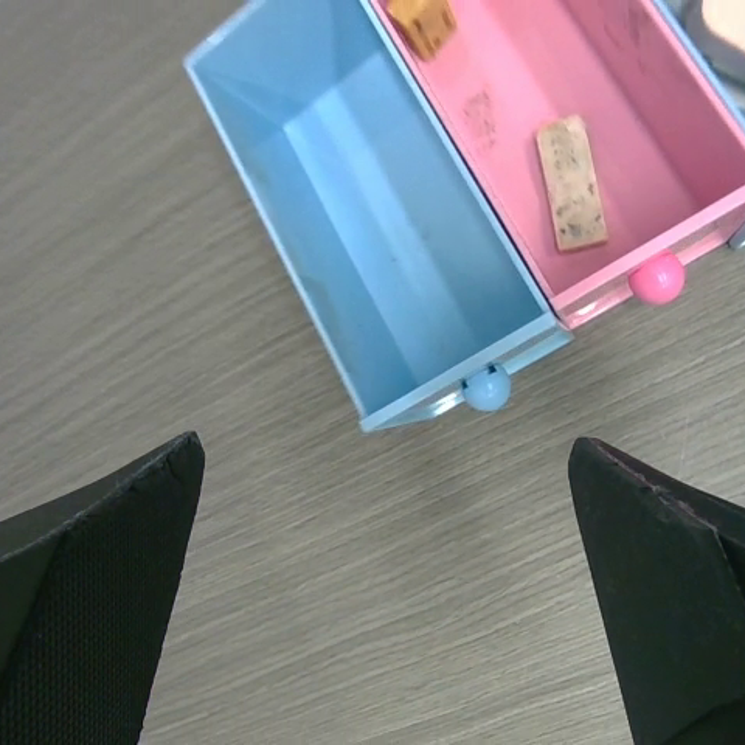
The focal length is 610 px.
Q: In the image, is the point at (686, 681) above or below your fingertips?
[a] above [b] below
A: b
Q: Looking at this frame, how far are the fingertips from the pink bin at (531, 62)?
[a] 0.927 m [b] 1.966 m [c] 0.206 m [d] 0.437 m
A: c
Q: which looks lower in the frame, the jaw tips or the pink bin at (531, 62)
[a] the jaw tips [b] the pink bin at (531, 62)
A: a
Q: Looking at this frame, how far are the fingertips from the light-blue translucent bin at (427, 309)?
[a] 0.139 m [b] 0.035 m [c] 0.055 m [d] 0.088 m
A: a
